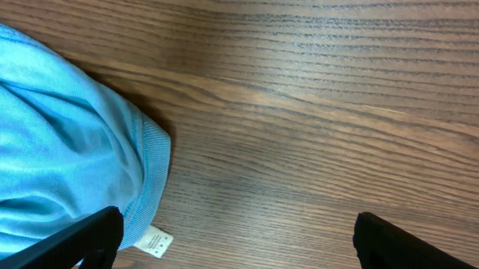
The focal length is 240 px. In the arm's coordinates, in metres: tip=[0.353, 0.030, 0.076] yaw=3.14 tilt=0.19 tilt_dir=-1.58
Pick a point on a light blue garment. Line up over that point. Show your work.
Light blue garment: pixel (85, 148)
Spot straight below the gripper: (238, 150)
Error right in the image ≈ -0.104 m
Error up in the image ≈ 0.005 m
Image right, in the arm's axes = (cos(yaw), sin(yaw)) = (cos(3.14), sin(3.14)) = (-1.000, 0.002)
Image up, in the arm's axes = (-sin(yaw), cos(yaw)) = (-0.002, -1.000)
Move = error right × image right + error up × image up = -0.104 × (-1.000, 0.002) + 0.005 × (-0.002, -1.000) = (0.104, -0.005) m
Goal = tip + move = (0.353, 0.030) + (0.104, -0.005) = (0.457, 0.025) m
Length of the move = √(0.104² + (-0.005)²) = 0.104 m
Lined up before moving (within 0.02 m)? 0.104 ≥ 0.02, so no
